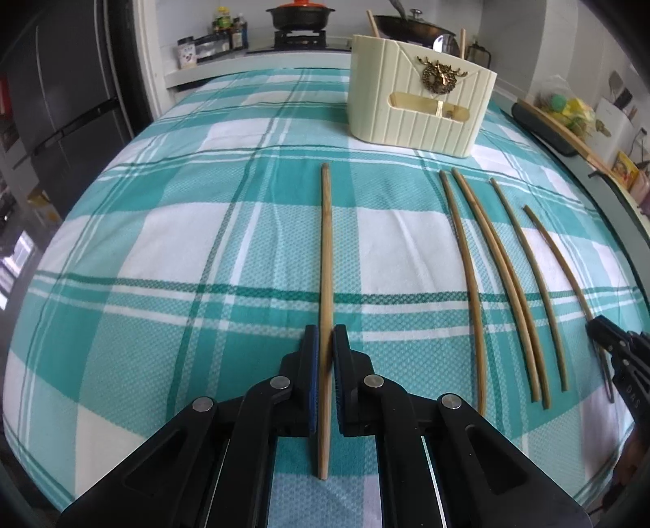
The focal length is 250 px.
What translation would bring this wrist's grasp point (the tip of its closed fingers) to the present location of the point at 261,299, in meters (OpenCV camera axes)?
(-0.034, -0.018, 0.005)

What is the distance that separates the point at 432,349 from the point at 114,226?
267mm

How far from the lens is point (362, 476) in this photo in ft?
0.27

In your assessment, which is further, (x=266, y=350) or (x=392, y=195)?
(x=392, y=195)

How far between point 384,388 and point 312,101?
40.4cm

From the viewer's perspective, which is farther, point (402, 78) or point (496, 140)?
point (496, 140)

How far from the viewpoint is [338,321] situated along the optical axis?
0.425 ft

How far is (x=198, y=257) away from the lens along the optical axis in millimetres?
151

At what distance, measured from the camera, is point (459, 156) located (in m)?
0.25

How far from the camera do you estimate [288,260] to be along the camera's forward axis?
0.498 ft

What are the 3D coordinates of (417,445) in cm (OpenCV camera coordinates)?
(2.3, 4.3, 4.6)

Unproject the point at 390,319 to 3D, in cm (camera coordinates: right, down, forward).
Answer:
(3.7, 2.7, 13.2)

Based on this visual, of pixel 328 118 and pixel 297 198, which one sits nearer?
pixel 297 198

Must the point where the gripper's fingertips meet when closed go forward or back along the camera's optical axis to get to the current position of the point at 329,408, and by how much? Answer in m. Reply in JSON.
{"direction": "back", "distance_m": 0.028}

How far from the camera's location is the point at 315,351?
0.316ft

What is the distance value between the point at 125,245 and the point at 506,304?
0.29 m

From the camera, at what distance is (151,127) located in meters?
0.31

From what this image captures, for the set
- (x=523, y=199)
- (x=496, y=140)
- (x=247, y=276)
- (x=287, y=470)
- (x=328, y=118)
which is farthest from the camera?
(x=496, y=140)

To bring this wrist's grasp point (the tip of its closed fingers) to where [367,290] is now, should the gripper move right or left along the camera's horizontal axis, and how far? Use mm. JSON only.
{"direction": "right", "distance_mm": 26}

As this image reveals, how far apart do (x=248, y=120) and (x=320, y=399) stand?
331mm

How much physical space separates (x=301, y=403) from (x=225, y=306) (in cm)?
8.2

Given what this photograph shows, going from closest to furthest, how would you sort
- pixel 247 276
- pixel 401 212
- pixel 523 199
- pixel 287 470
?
pixel 287 470, pixel 247 276, pixel 401 212, pixel 523 199

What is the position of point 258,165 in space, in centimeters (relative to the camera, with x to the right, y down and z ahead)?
(-6.0, -9.6, 21.4)

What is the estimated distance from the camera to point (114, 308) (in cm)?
12.4

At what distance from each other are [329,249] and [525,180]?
0.31m

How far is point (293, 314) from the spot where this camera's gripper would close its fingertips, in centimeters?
1.9

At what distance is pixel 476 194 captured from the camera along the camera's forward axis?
8.14 inches
